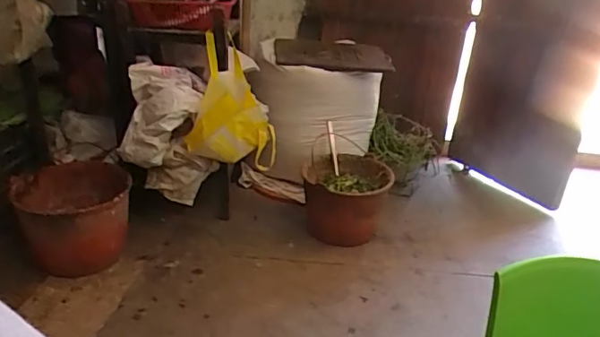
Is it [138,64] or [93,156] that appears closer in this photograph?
[138,64]

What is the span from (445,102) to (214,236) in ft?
4.180

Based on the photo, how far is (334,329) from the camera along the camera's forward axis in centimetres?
141.6

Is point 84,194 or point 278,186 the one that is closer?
point 84,194

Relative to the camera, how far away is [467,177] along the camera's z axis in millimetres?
2352

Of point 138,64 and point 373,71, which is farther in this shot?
point 373,71

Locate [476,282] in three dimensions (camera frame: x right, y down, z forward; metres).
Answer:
(0.574, 0.370, 1.634)

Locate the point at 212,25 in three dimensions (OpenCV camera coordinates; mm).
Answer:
(-289, -473, 1668)

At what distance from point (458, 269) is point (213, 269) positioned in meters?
0.818

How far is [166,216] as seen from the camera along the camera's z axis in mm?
1888

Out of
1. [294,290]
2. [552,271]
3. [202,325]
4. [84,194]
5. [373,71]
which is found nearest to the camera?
[552,271]

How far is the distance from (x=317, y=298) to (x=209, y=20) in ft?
3.148

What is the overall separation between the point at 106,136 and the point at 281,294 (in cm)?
90.5

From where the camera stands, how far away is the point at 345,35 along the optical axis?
2.266 metres

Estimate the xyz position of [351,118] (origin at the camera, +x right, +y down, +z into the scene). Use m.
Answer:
(0.211, -0.204, 2.069)

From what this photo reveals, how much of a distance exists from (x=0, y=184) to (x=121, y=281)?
22.44 inches

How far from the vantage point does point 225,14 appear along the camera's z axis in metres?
1.648

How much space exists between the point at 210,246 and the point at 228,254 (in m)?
0.088

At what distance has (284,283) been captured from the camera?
1596 millimetres

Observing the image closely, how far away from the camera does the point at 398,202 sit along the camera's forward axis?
2.070m

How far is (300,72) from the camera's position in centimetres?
199.7

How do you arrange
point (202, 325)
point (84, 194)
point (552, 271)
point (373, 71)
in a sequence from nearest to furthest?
point (552, 271), point (202, 325), point (84, 194), point (373, 71)

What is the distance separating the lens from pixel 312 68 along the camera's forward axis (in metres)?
1.997
